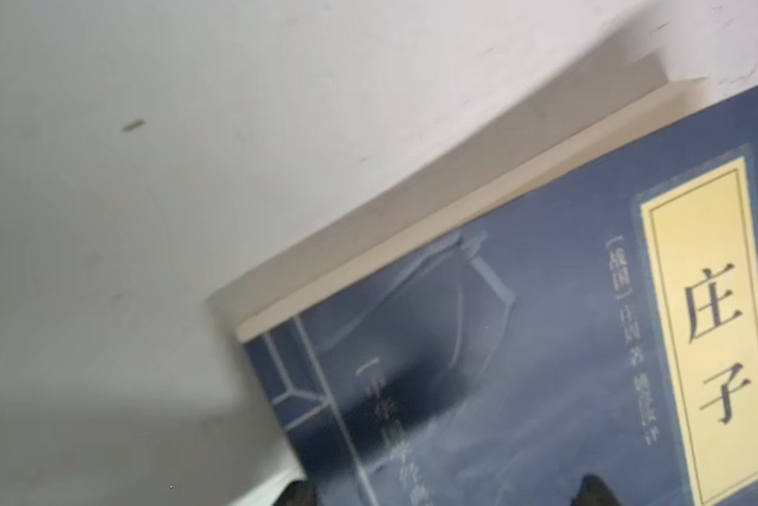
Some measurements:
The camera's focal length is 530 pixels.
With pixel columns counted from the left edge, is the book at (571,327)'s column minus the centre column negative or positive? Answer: positive
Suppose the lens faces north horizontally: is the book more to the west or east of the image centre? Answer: east
